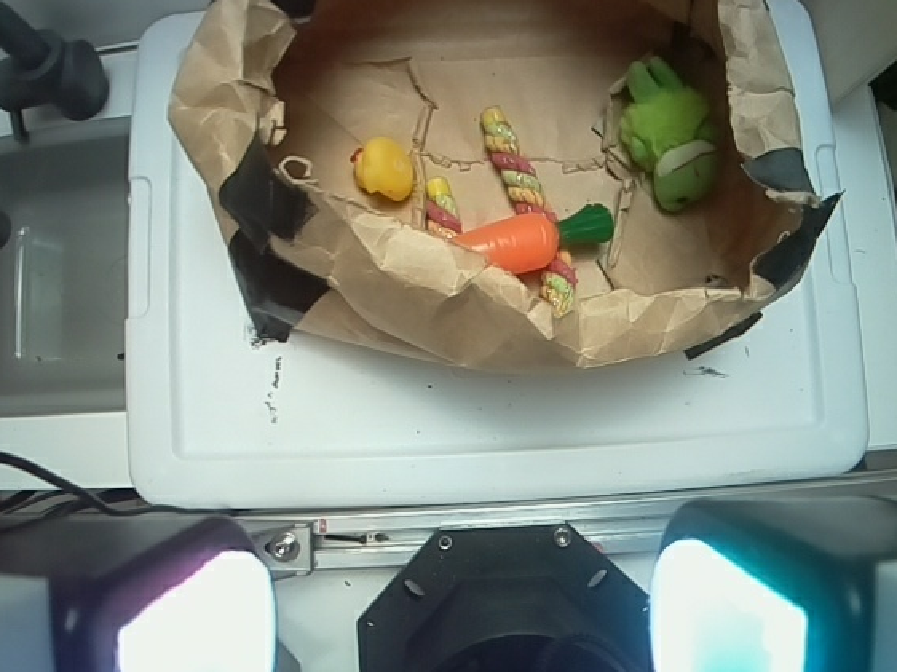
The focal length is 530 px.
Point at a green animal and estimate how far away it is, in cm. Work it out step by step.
Position in the image: (669, 134)
Endpoints: (632, 63), (704, 193)
Span in the image = sqrt((704 - 632)^2 + (193 - 63)^2) = 149 px
Physical span ≈ 7.9 cm
Depth = focal length * physical span / span in the image = 530 * 7.9 / 149 = 28.1 cm
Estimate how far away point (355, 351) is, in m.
0.29
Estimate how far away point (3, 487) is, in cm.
29.6
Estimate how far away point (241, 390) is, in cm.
29.1
